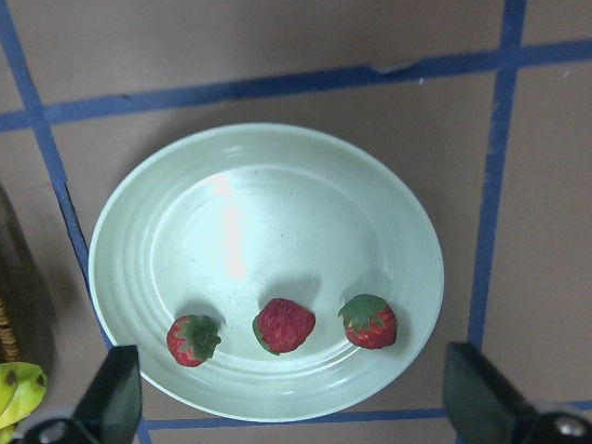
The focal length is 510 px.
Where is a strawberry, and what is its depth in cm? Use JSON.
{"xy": [192, 336], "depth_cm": 29.6}
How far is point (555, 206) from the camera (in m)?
0.28
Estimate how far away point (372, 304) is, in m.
0.29
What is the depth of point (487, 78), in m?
0.24
